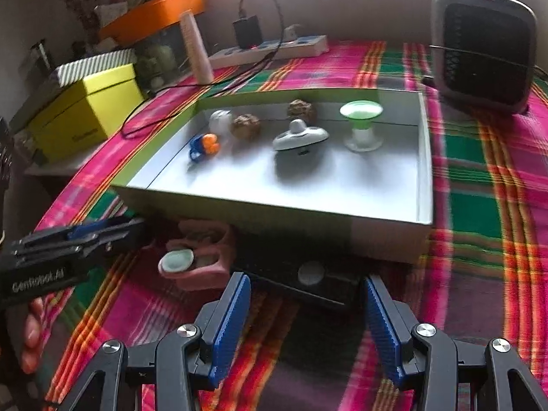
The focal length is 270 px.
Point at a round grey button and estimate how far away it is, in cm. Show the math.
Location: (310, 274)
Endpoints: (297, 273), (324, 273)
Apparent size = 324 - 297 = 27 px
True size: about 1.3 cm
Depth = focal length * true size / apparent size = 270 * 1.3 / 27 = 13.0 cm
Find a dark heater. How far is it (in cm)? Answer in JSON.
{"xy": [484, 33], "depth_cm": 16.7}
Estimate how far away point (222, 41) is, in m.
0.578
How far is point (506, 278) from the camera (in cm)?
11.7
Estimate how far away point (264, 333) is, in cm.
12.7
